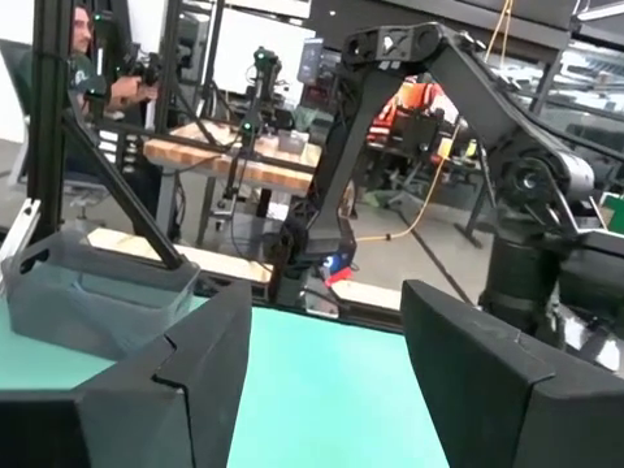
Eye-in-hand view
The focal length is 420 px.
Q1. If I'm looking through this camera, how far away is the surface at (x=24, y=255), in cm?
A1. That's 44.8 cm.

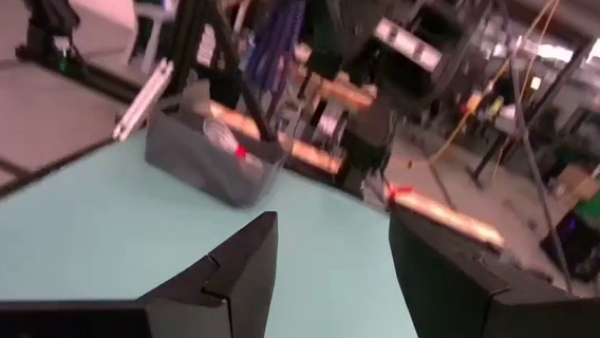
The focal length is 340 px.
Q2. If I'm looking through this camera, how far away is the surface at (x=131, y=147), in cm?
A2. That's 49.0 cm.

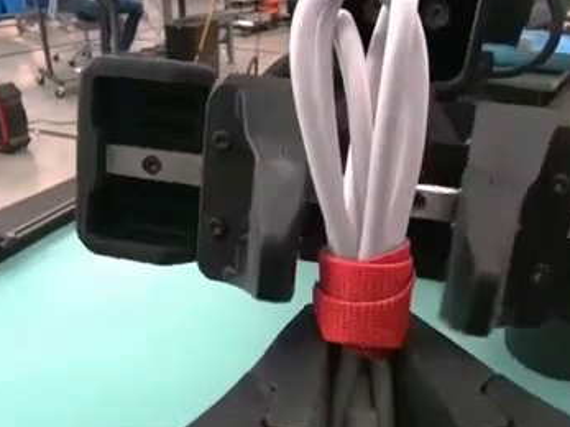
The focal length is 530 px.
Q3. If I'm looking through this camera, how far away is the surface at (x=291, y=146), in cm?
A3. That's 12.5 cm.

